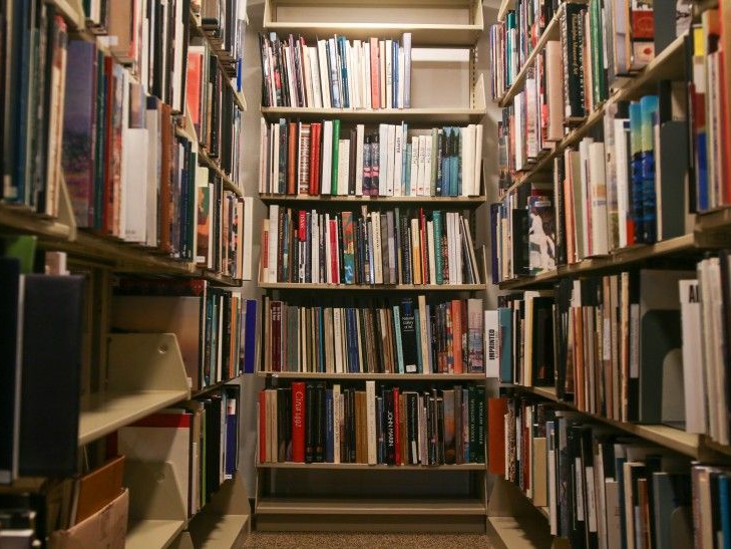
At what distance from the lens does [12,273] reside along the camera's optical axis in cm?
87

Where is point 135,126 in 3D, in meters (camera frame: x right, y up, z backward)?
(-0.48, 0.31, -1.32)

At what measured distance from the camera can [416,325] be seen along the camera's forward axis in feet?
9.19

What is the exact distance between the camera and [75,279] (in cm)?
94

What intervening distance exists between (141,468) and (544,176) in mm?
1681

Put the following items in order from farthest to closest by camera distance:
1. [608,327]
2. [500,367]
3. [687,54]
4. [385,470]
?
[385,470], [500,367], [608,327], [687,54]

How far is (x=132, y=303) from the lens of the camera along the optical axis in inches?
75.6

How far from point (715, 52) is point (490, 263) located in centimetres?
210

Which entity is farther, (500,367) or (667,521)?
(500,367)

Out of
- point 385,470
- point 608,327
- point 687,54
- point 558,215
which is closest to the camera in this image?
point 687,54

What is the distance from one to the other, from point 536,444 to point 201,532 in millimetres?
1317

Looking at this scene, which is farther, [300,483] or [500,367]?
[300,483]

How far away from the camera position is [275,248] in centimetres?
280

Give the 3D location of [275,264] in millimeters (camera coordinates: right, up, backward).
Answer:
(-401, 44, -2798)

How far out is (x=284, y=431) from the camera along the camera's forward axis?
275 centimetres

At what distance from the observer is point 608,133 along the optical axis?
1.48m

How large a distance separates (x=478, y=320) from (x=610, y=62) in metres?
1.46

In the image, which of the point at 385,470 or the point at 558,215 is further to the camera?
the point at 385,470

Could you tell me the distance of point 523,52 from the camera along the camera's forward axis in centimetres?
243

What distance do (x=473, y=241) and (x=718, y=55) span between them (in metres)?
1.92

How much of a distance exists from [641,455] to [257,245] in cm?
214

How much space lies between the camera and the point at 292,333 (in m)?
2.80

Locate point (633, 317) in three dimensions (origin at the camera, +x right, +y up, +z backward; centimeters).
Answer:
(59, -9, -138)
